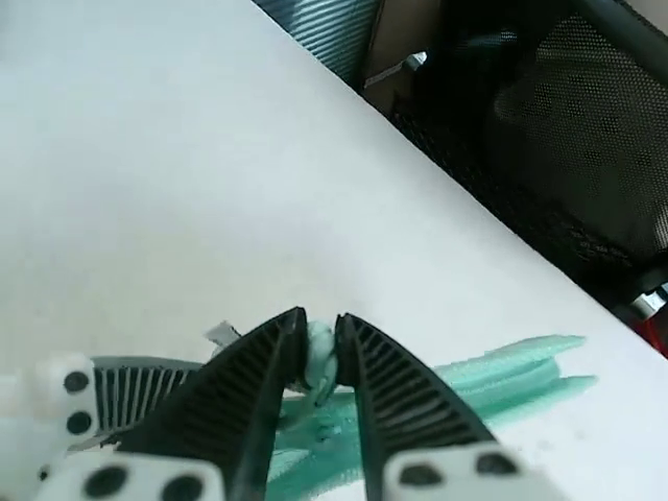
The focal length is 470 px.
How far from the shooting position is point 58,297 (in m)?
0.306

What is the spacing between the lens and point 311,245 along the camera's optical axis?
0.371 meters

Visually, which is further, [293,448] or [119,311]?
[119,311]

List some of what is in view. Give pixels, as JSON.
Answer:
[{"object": "pouch", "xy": [500, 373]}]

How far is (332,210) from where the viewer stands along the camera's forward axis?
391mm

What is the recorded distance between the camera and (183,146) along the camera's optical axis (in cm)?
38.0

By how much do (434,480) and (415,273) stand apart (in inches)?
12.32

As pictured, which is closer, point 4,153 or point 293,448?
point 293,448

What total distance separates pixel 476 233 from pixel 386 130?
5.04 inches

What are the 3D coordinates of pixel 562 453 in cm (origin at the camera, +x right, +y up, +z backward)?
(16.4, -15.3, -35.6)

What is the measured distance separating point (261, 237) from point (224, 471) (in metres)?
0.292

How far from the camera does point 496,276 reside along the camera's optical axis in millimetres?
405

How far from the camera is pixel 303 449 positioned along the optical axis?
0.461ft

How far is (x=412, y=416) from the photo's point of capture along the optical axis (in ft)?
0.308

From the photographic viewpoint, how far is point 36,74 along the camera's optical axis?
1.224 ft

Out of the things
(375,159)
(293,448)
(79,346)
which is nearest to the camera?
(293,448)

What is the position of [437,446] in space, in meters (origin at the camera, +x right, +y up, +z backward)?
(0.017, -0.036, -0.086)

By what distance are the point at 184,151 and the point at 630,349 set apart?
417 millimetres
